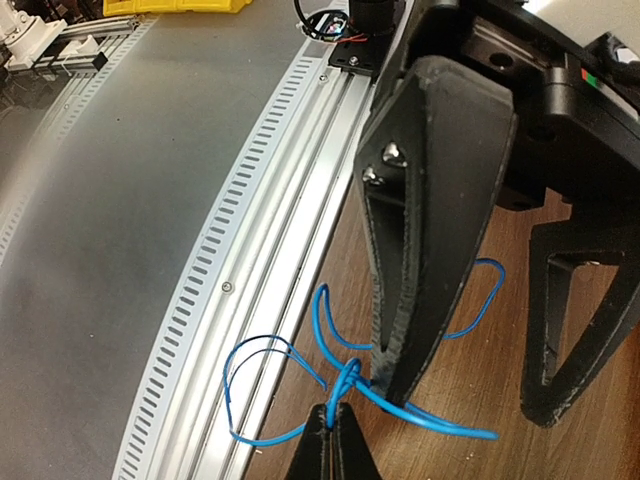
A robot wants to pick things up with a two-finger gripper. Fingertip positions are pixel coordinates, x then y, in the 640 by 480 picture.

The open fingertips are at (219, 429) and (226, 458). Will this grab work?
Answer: No

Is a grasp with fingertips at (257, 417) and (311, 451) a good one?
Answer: Yes

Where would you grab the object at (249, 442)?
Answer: [[262, 427], [268, 456]]

